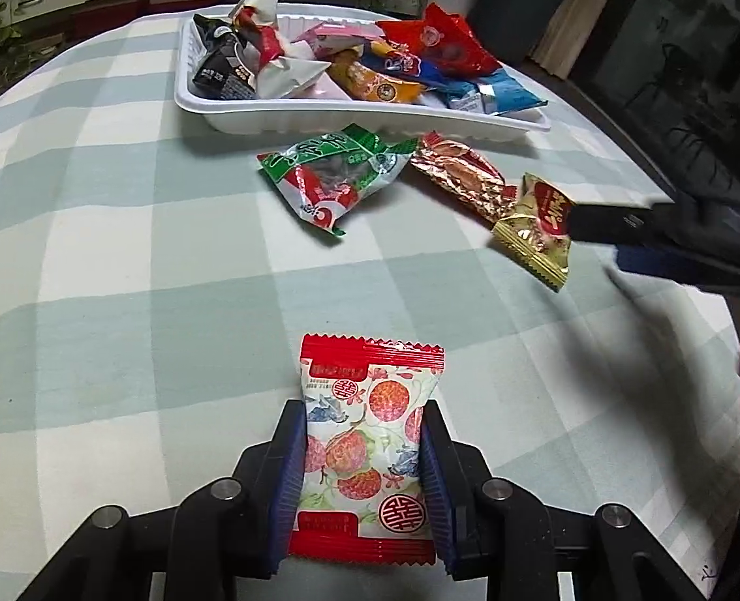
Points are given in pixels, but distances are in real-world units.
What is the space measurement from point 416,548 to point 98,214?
20.3 centimetres

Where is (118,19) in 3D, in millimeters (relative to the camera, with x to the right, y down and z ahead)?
(-1126, -1291, 1219)

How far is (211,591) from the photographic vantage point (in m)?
0.05

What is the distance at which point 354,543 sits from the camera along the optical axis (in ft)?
0.33

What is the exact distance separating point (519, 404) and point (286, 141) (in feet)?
0.64

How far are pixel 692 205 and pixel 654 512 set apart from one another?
0.493 ft

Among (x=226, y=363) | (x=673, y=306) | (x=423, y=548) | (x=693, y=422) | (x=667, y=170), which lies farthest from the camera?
(x=667, y=170)

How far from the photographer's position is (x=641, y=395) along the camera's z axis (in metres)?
0.19

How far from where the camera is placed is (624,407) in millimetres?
179

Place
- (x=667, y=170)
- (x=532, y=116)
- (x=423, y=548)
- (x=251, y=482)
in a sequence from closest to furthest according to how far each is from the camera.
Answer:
1. (x=251, y=482)
2. (x=423, y=548)
3. (x=532, y=116)
4. (x=667, y=170)

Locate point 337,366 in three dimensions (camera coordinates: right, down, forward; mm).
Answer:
(-10, 20, 122)

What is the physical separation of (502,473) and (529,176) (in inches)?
7.78

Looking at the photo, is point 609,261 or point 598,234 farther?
point 609,261

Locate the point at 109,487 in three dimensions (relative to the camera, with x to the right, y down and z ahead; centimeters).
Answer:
(-9.0, 6.4, 10.7)

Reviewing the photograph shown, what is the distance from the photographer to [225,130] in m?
0.22

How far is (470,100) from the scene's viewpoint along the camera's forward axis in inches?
11.08

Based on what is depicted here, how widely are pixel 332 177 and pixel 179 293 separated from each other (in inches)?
3.81

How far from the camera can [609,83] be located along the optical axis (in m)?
2.16

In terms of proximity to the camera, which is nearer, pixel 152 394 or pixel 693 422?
pixel 152 394

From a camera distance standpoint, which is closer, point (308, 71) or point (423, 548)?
point (423, 548)

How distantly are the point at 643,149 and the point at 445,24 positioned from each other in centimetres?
245.1

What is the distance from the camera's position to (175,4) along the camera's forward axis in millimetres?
1287

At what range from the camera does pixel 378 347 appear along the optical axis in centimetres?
12.4
